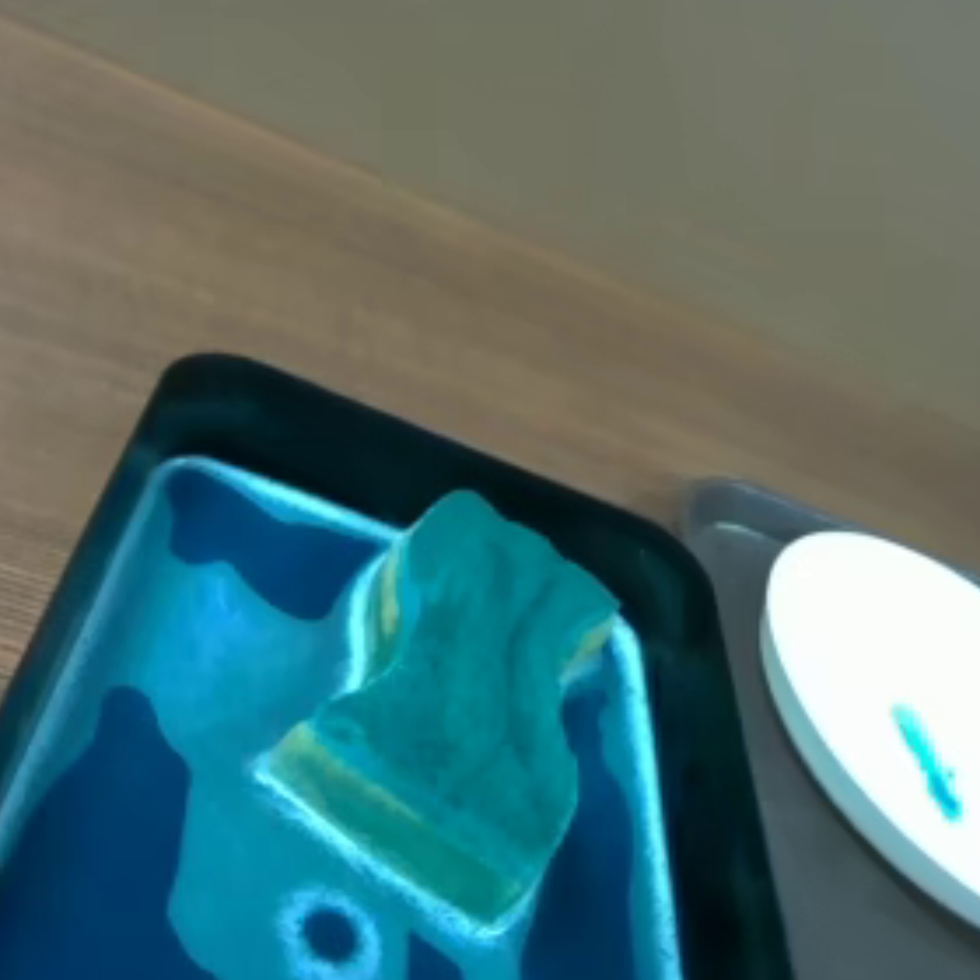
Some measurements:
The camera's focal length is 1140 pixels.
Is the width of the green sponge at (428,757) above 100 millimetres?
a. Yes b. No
b
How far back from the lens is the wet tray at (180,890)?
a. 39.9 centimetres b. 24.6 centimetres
b
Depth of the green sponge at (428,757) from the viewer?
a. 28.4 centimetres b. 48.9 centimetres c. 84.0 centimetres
a
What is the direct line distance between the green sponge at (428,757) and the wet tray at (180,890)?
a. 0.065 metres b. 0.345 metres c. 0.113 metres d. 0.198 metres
a
